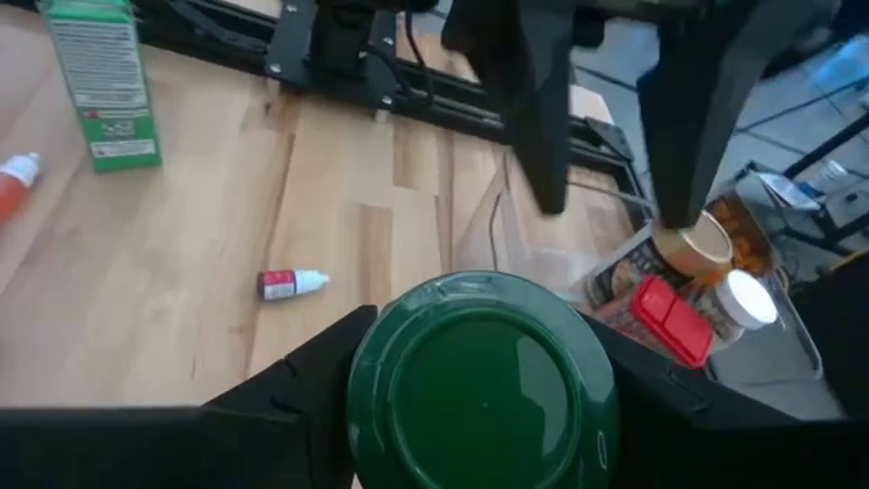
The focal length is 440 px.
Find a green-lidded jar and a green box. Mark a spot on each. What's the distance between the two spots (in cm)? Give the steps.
Green-lidded jar: pixel (484, 402), depth ≈ 6.9 cm
Green box: pixel (91, 25), depth ≈ 23.2 cm
Offset in the image plane ≈ 23.6 cm
Depth offset = 23.2 - 6.9 = 16.3 cm
Straight-line distance = √(offset in the image plane² + depth offset²) = √(23.6² + 16.3²) = 28.7 cm
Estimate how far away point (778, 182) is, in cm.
247.3
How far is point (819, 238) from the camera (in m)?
2.33
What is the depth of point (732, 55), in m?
0.14
